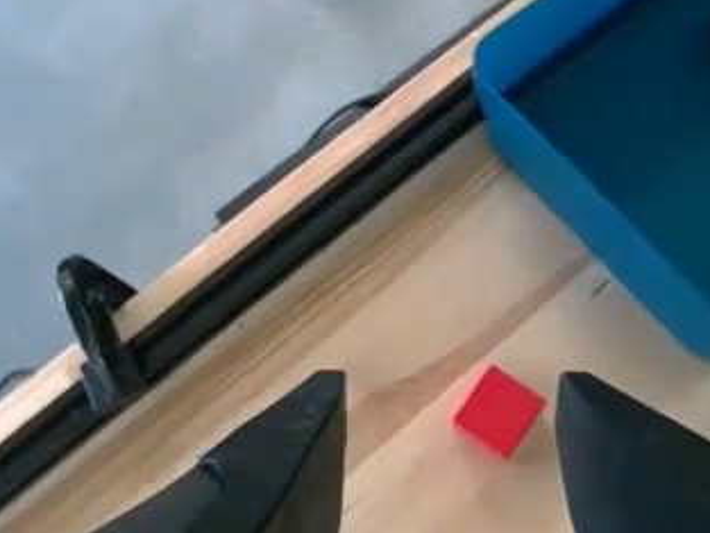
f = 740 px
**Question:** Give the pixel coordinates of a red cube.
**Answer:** (500, 411)

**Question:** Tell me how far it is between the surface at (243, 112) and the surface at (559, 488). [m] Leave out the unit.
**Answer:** 1.23

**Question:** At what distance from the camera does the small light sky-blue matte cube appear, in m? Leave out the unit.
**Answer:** Small light sky-blue matte cube not found.

